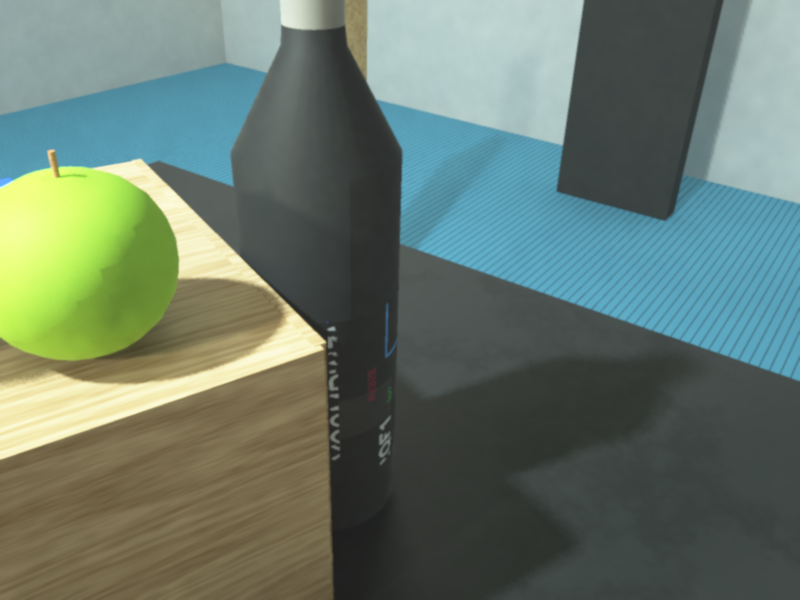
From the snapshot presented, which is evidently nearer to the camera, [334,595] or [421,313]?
[334,595]

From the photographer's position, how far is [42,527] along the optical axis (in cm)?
27.7

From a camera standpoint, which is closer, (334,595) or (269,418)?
(269,418)

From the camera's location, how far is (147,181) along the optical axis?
0.469 metres

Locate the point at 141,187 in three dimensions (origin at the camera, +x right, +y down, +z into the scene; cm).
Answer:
(-16.0, -6.9, 46.1)

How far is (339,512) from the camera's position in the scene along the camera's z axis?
0.460 meters

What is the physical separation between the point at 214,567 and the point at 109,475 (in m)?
0.082

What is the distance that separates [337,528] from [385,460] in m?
0.052

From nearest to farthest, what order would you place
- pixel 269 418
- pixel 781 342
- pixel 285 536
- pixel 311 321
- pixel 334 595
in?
pixel 269 418 → pixel 285 536 → pixel 311 321 → pixel 334 595 → pixel 781 342

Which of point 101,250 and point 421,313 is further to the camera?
point 421,313

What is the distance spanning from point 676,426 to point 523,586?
0.654ft

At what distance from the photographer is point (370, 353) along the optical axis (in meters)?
0.410

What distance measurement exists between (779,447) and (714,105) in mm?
2927

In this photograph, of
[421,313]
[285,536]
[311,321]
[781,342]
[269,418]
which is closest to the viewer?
[269,418]

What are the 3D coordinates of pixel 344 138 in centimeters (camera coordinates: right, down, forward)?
(-2.6, -7.6, 35.0)

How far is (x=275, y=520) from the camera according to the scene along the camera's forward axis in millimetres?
348

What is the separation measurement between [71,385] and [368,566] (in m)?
0.227

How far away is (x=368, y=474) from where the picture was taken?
1.496 feet

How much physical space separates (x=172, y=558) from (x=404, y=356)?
13.07 inches

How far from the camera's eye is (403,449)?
1.748 ft

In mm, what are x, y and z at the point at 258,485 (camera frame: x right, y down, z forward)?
(-63, 82, 331)

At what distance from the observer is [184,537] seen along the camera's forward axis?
12.60 inches

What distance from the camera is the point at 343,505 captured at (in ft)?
1.503
